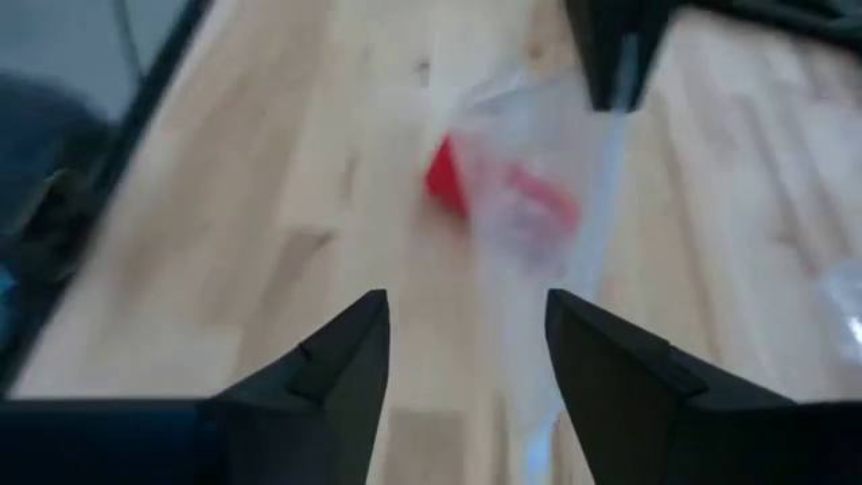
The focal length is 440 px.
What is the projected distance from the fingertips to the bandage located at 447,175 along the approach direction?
Looks like 20.0 cm.
